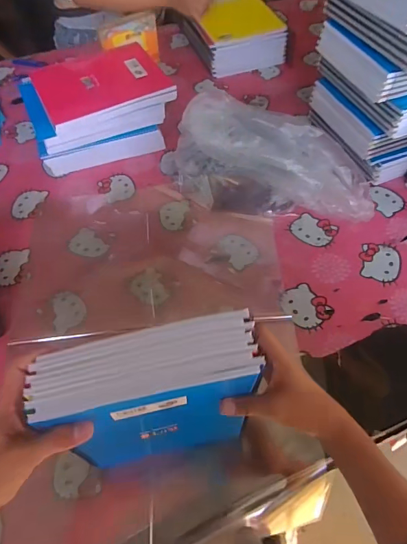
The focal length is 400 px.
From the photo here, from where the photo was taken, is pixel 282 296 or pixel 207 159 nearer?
pixel 282 296

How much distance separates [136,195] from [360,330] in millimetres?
501

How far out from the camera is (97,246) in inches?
29.72

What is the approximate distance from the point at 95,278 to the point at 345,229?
47.8 centimetres

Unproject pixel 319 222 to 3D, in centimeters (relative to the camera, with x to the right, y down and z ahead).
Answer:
(22.6, -9.7, 77.4)

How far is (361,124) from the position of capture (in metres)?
0.774

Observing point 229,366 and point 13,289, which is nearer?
point 229,366

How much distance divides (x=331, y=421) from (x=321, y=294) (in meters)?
0.311

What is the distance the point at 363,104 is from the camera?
0.747 meters

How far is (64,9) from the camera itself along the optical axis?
1.143 metres

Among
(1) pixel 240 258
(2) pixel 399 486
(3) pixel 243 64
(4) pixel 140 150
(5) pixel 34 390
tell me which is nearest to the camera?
(5) pixel 34 390

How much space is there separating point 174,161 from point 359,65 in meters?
0.387

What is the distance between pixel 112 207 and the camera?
2.658ft

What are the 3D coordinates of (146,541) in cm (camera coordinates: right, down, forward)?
(-7.0, 33.0, 49.2)

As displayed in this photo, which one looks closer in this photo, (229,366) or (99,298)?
(229,366)

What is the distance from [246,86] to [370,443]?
36.91 inches

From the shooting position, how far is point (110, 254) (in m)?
0.744

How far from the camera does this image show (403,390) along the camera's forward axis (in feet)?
1.921

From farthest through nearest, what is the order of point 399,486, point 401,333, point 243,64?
point 243,64 > point 401,333 > point 399,486

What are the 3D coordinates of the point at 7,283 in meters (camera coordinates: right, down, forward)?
(-0.357, 0.020, 0.719)

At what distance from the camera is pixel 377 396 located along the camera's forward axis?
1.907 ft

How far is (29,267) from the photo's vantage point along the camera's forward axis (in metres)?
0.730

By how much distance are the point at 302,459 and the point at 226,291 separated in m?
0.295
